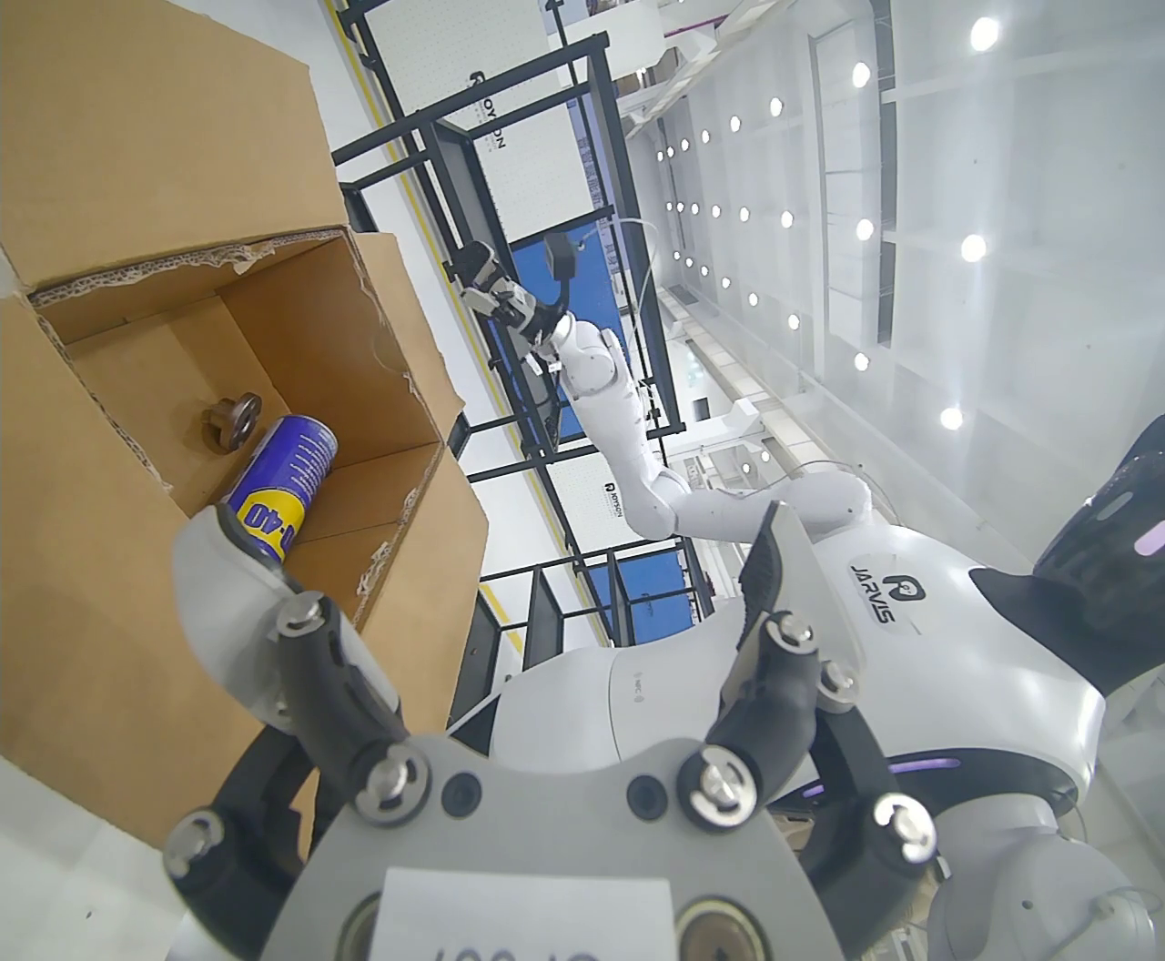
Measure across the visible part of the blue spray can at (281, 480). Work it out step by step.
Actual size ≈ 5.7 cm
Edge pixels: (253, 463), (312, 500)
Size in pixels = sqrt((312 - 253)^2 + (500 - 463)^2) = 70 px
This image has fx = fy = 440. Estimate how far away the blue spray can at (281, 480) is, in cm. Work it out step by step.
Depth = focal length * actual size / size in pixels = 440 * 5.7 / 70 = 35.8 cm
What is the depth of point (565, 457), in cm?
119.9
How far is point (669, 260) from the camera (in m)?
6.504
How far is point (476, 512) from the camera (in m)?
0.531
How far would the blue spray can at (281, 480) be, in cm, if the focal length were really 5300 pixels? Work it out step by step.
Depth = focal length * actual size / size in pixels = 5300 * 5.7 / 70 = 431.6 cm
